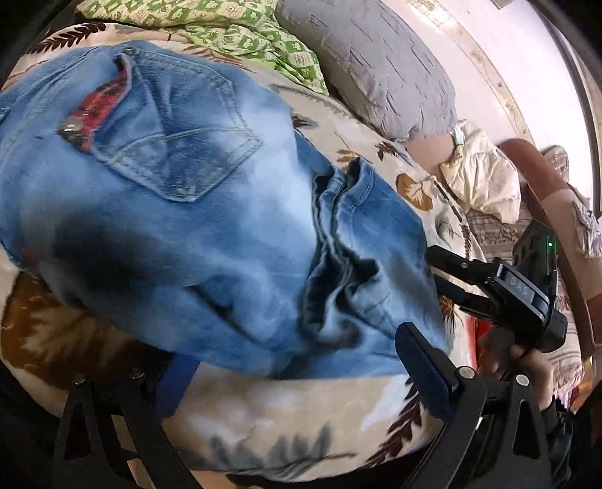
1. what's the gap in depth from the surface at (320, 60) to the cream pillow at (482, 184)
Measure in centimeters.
~20.4 cm
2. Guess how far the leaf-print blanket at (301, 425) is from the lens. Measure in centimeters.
~11.6 cm
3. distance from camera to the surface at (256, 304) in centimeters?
~11.4 cm
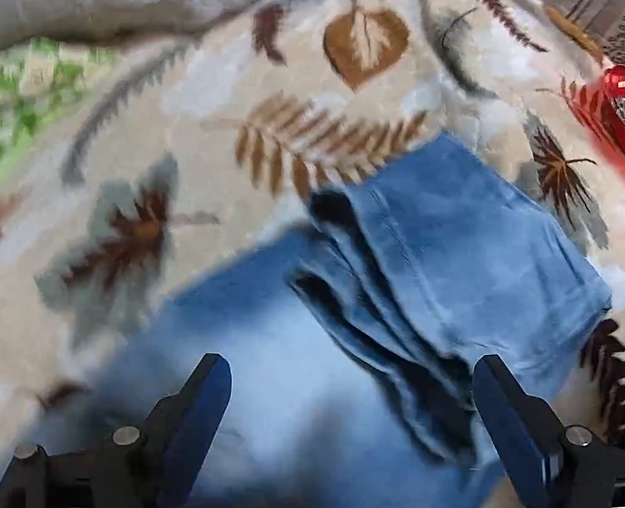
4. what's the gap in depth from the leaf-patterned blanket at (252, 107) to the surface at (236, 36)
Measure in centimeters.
~5.0 cm
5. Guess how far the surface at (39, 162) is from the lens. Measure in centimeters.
~30.2 cm
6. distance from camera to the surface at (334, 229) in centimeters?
~20.2 cm
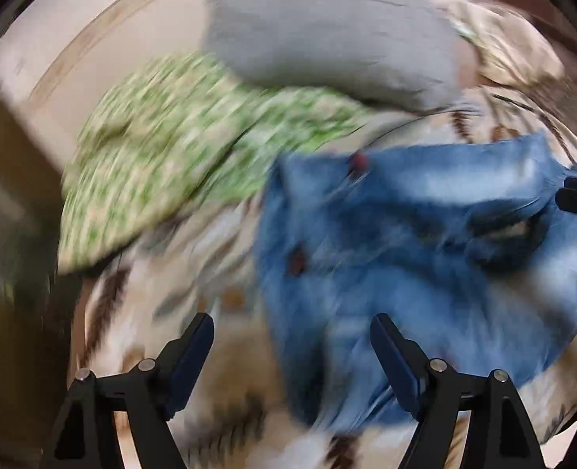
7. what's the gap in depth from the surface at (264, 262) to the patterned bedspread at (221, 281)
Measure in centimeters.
~4.6 cm
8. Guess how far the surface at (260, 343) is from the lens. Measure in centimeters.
~23.4 cm
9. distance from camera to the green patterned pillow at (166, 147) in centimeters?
~34.7 cm
